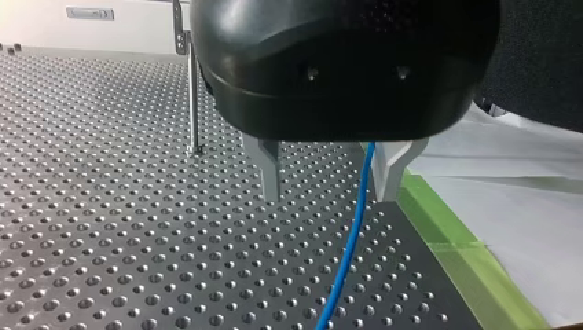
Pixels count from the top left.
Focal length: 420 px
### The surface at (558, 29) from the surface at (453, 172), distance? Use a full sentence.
The straight-line distance between the surface at (558, 29) and the surface at (453, 172) is 37.3 centimeters.

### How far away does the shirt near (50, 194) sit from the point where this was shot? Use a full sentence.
I don't see any shirt in this image.

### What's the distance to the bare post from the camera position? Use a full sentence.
The distance between the lens and the bare post is 43.4 centimeters.

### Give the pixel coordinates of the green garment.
I don't see any green garment in this image.

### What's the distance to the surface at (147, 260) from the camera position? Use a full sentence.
The surface at (147, 260) sits 30.0 centimeters from the camera.

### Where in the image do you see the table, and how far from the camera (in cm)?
(103, 206), 35.6 centimeters

